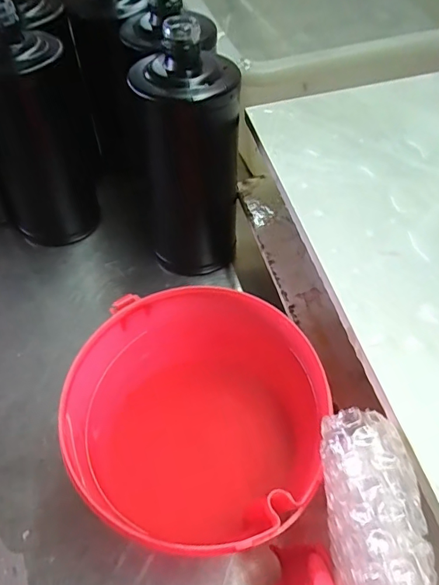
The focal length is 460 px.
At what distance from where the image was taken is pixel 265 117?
0.35 meters

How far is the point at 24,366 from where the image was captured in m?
0.36

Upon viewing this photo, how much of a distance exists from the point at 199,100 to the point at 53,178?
304mm

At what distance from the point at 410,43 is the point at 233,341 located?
1.066ft

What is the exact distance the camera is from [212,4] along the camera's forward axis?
2.394 ft

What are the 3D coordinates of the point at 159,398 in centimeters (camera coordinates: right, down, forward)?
(-4.1, 7.3, 31.7)

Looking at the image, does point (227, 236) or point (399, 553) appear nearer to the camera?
point (399, 553)

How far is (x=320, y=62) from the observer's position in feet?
1.33

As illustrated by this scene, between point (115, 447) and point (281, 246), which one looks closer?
point (115, 447)

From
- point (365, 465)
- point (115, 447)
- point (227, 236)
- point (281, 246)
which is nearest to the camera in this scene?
point (365, 465)

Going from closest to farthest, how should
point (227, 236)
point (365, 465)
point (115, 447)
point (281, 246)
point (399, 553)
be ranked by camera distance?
point (399, 553), point (365, 465), point (115, 447), point (281, 246), point (227, 236)

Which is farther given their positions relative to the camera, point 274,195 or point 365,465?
point 274,195

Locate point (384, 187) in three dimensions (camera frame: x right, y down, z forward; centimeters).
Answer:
(10.6, -6.8, 29.7)

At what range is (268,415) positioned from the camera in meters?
0.31

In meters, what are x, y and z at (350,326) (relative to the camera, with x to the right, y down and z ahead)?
(0.069, 0.018, 0.242)

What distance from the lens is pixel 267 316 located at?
288mm

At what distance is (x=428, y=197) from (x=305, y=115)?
0.386 ft

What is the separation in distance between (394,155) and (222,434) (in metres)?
0.23

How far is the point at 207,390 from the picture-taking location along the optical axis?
0.32m

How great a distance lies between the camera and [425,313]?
0.24 metres

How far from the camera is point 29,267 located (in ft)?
1.42

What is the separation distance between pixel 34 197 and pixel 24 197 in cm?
1.2

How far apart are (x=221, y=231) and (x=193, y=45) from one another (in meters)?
0.16
